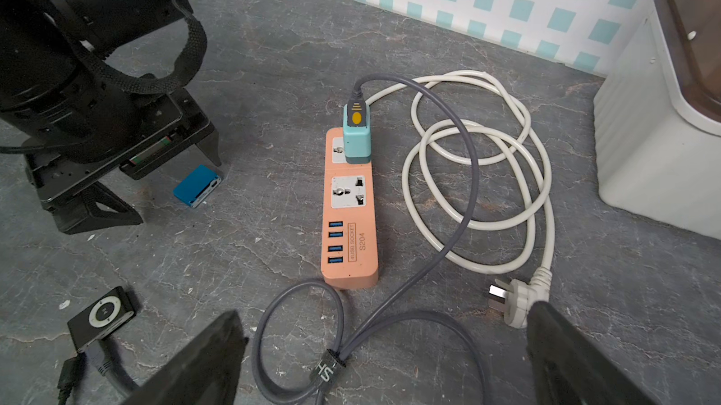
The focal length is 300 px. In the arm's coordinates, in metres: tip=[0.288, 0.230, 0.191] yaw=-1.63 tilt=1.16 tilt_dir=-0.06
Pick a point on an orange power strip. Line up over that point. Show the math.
Orange power strip: pixel (348, 258)
Going straight down, the gripper lands at: (379, 393)
Offset right in the image ≈ -0.028 m
Offset up in the image ≈ 0.086 m
Image right, in the arm's axes = (cos(yaw), sin(yaw)) = (cos(-1.63), sin(-1.63)) = (-0.059, -0.998)
Image up, in the arm's axes = (-sin(yaw), cos(yaw)) = (0.998, -0.059)
Move = offset right * image right + offset up * image up = -0.028 * (-0.059, -0.998) + 0.086 * (0.998, -0.059) = (0.087, 0.023) m
Target = tip + move = (0.288, 0.230) + (0.087, 0.023) = (0.375, 0.253) m
Length of the move = sqrt(0.087^2 + 0.023^2) = 0.090 m
Lined up before the move (within 0.02 m)? 0.090 >= 0.02, so no
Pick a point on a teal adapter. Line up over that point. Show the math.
Teal adapter: pixel (357, 110)
Going straight down, the gripper lands at: (379, 393)
Offset right in the image ≈ -0.022 m
Offset up in the image ≈ 0.182 m
Image right, in the arm's axes = (cos(yaw), sin(yaw)) = (cos(-1.63), sin(-1.63)) = (-0.059, -0.998)
Image up, in the arm's axes = (-sin(yaw), cos(yaw)) = (0.998, -0.059)
Move = offset right * image right + offset up * image up = -0.022 * (-0.059, -0.998) + 0.182 * (0.998, -0.059) = (0.183, 0.011) m
Target = tip + move = (0.288, 0.230) + (0.183, 0.011) = (0.471, 0.241) m
Length of the move = sqrt(0.183^2 + 0.011^2) = 0.183 m
Lined up before the move (within 0.02 m)? 0.183 >= 0.02, so no
